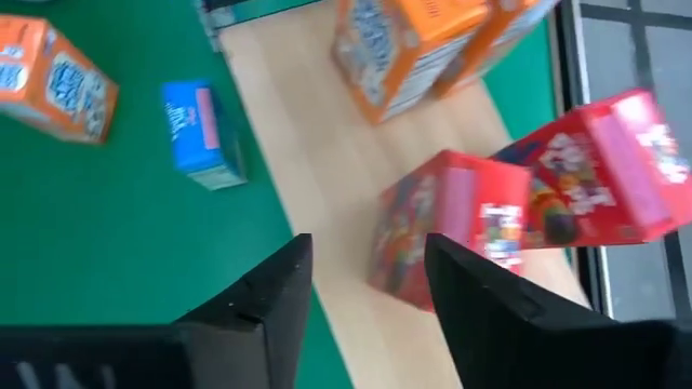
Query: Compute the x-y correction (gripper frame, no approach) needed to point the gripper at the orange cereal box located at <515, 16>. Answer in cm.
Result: Right: 8.3cm and up: 7.9cm
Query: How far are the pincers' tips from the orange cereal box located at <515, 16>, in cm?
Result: 16.5cm
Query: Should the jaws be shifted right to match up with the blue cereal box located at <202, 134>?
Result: No
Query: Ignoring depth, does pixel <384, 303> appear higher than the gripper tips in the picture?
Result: No
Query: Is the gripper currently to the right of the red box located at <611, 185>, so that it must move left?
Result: No
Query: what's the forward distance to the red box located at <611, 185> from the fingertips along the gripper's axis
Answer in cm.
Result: 6.5cm
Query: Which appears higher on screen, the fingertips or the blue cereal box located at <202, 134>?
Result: The blue cereal box located at <202, 134>
